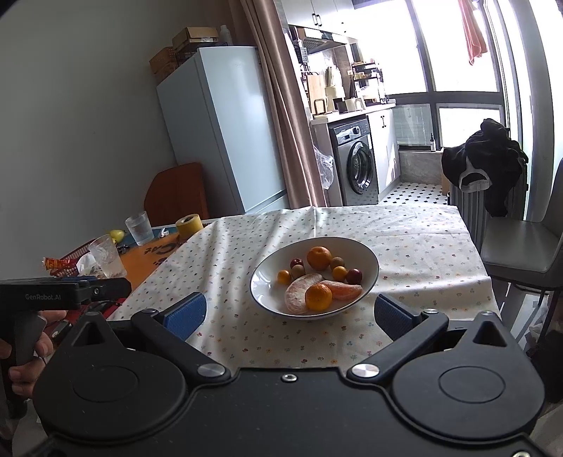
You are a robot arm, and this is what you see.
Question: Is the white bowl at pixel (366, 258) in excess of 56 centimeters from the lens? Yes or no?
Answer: no

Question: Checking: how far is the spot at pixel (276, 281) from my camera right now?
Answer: 45.5 centimeters

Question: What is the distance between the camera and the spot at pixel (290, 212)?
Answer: 72.4 centimeters

